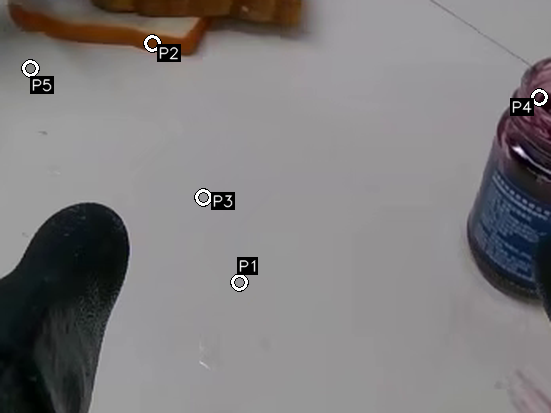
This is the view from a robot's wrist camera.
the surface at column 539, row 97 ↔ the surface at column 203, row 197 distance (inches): 6
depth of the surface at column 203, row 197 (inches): 11
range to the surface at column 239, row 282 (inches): 10
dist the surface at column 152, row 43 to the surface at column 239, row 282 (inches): 7
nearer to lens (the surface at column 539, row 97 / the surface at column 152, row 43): surface at column 539, row 97
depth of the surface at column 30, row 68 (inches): 14
